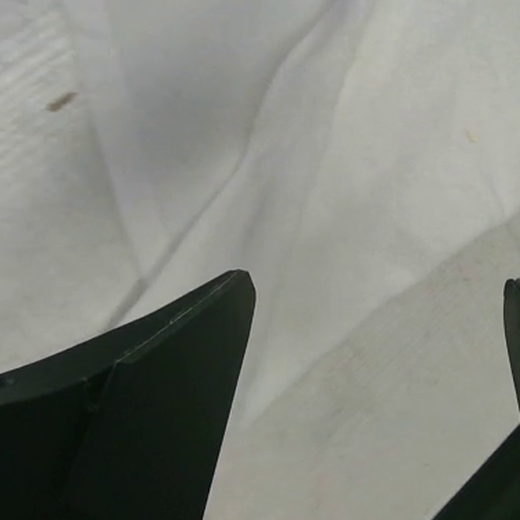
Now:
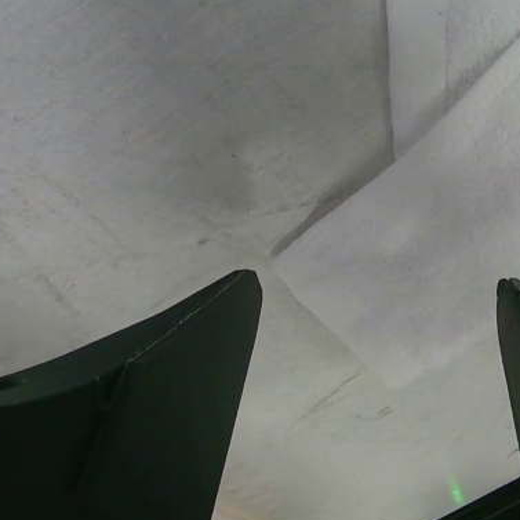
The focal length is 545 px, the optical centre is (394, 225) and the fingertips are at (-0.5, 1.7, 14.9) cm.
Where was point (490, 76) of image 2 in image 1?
[199, 226]
